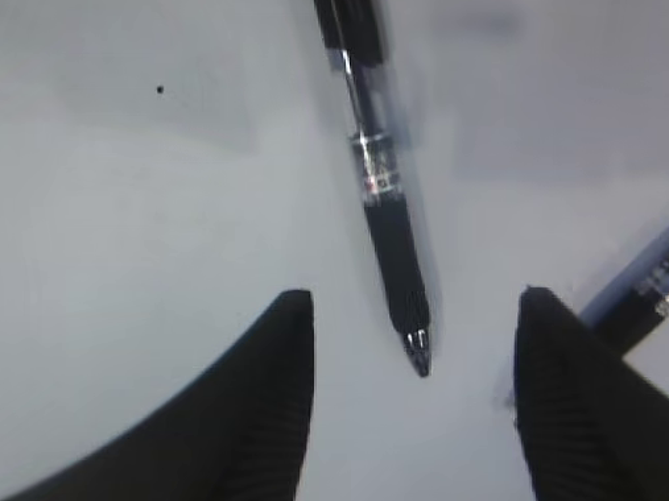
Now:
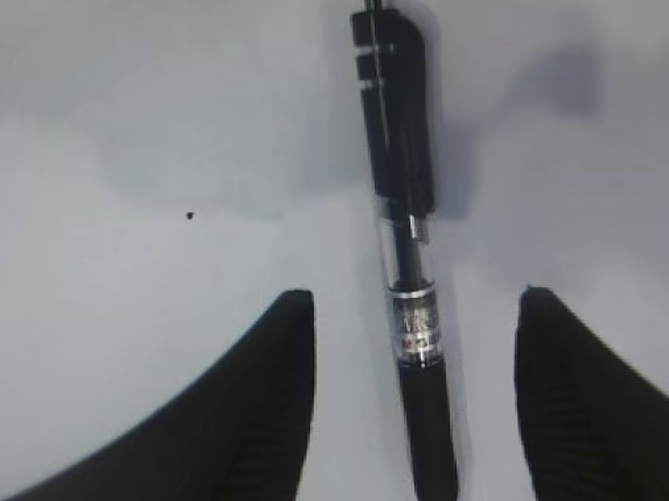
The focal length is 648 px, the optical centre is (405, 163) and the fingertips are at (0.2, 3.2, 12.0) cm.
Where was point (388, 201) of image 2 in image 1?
[339, 52]
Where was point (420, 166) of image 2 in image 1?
[364, 17]
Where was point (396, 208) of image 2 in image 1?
[347, 59]
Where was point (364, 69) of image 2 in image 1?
out of view
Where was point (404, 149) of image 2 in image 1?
[348, 3]
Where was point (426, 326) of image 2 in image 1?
[385, 168]
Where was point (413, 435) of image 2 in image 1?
[383, 268]
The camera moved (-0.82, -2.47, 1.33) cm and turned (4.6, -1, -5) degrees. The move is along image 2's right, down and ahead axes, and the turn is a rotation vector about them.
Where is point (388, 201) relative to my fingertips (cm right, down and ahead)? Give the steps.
Same point in image 1: (339, 52)
Lens distortion: small
Without the rotation = (339, 52) rotated by (-4.6, 1, 5) degrees = (359, 100)
Disparity in y = 100 - 201 = -101 px
Pixels from centre = 100 - 163 = -63 px
Depth = (focal length * move down - pixels from centre * move ahead) / disparity = (648 * (-2.47) - (-63) * 1.33) / (-101) = (-1600.56 - (-83.79)) / (-101) = -1516.77 / (-101) = 15.0 cm
Right of the camera = (x - centre x) * depth / focal length = (388 - 405) * 15.0 / 648 = -0.4 cm
Down from the camera = (y - centre y) * depth / focal length = (201 - 163) * 15.0 / 648 = 0.9 cm
From the fingertips = (right, down, depth) - fingertips = (-0.4, 0.9, 15.0) - (0.2, 3.2, 12.0) = (-0.6, -2.3, 3.0) cm
Would the fingertips close on that exact spot? no
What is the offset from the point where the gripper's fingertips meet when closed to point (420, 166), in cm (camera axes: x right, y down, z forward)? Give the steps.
Same point in image 1: (364, 17)
Lens distortion: small
Without the rotation = (364, 17) rotated by (-4.6, 1, 5) degrees = (386, 68)
Disparity in y = 68 - 166 = -98 px
Pixels from centre = 68 - 163 = -95 px
Depth = (focal length * move down - pixels from centre * move ahead) / disparity = (648 * (-2.47) - (-95) * 1.33) / (-98) = (-1600.56 - (-126.35)) / (-98) = -1474.21 / (-98) = 15.0 cm
Right of the camera = (x - centre x) * depth / focal length = (420 - 405) * 15.0 / 648 = 0.3 cm
Down from the camera = (y - centre y) * depth / focal length = (166 - 163) * 15.0 / 648 = 0.1 cm
From the fingertips = (right, down, depth) - fingertips = (0.3, 0.1, 15.0) - (0.2, 3.2, 12.0) = (0.1, -3.1, 3.0) cm
Would the fingertips close on that exact spot? no
